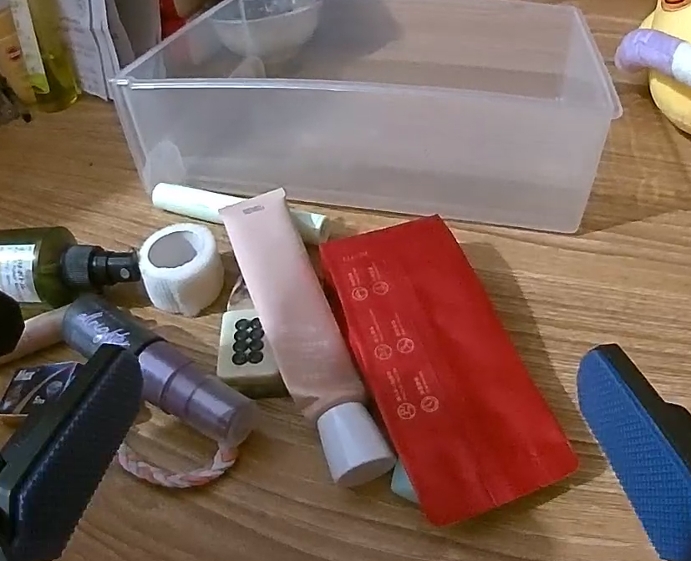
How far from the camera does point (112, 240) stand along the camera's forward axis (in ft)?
0.888

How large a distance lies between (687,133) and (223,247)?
323 mm

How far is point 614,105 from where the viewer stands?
0.191 metres

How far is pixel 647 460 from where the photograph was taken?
0.077 metres

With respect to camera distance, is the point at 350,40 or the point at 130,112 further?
the point at 350,40

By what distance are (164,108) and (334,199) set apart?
0.103 meters

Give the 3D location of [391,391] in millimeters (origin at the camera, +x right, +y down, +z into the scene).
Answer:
(15, 38, 170)

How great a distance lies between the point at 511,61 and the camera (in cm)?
32.6

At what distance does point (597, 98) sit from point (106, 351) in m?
0.232

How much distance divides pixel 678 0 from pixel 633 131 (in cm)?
9.9

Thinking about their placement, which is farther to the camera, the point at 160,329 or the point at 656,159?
the point at 656,159

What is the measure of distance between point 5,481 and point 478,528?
138mm

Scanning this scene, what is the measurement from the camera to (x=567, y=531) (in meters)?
0.145

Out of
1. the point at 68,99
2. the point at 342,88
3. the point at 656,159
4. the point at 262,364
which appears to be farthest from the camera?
the point at 68,99

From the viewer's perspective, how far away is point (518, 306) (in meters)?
0.216

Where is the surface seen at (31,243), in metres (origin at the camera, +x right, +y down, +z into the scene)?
(-0.147, -0.013, 0.209)

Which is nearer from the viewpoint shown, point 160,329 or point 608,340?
point 608,340

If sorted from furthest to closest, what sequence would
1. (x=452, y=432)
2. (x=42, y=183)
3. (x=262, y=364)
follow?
1. (x=42, y=183)
2. (x=262, y=364)
3. (x=452, y=432)

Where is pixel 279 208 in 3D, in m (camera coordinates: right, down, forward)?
(-0.031, -0.033, 0.236)

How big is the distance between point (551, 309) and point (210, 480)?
0.154 m

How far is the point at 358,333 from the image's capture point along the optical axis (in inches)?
7.31

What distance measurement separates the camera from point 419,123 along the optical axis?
219 millimetres

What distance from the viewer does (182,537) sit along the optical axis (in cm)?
15.6
